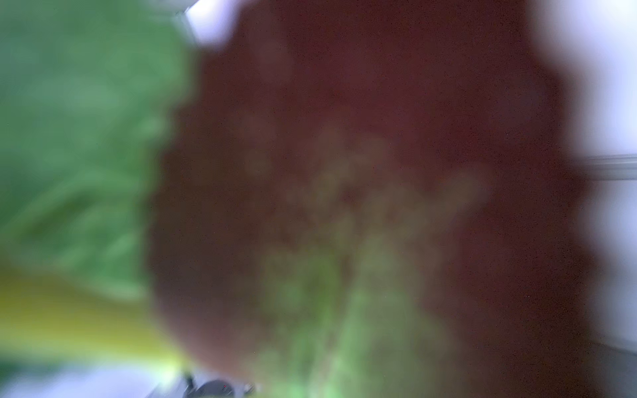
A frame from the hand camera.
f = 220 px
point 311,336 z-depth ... 2.8 in
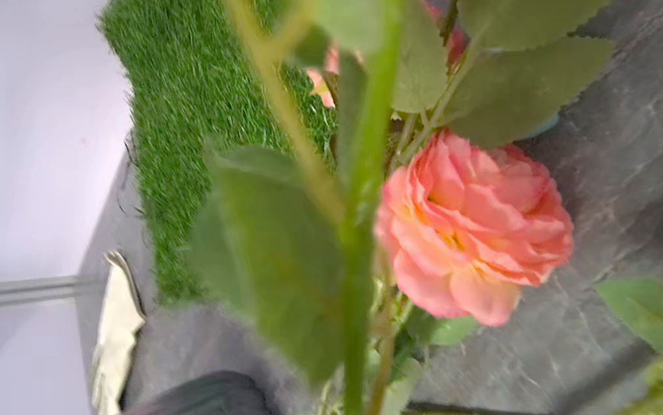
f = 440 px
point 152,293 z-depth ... 19.5 in
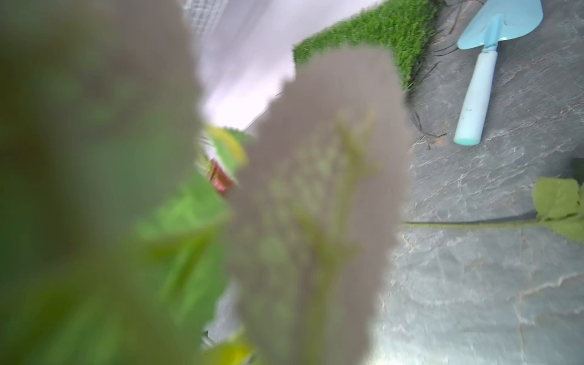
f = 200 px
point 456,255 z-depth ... 9.6 in
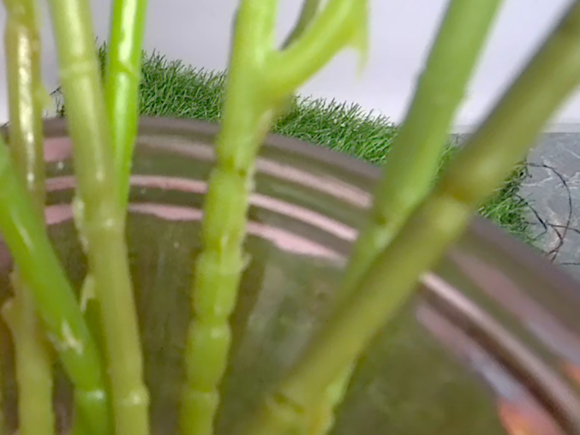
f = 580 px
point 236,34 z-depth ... 2.3 in
